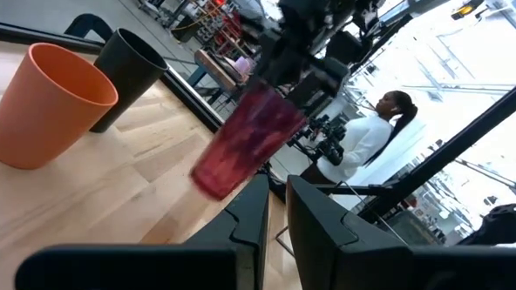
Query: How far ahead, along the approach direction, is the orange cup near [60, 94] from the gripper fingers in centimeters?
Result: 12.2 cm.
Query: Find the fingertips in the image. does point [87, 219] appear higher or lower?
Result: Lower.
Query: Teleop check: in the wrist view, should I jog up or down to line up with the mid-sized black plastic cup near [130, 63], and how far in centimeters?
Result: Up 2.7 cm.
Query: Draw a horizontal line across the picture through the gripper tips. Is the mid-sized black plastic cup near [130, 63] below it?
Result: No.
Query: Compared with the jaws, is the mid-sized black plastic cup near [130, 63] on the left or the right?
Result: Left.
